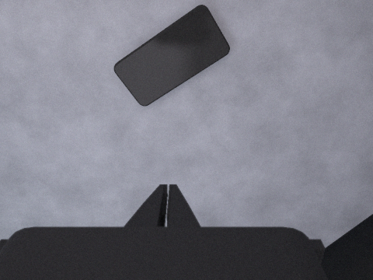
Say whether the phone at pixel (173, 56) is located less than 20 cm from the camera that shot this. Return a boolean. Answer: false
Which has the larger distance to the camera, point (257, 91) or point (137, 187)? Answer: point (137, 187)
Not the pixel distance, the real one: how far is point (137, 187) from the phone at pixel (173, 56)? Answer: 21.8 cm
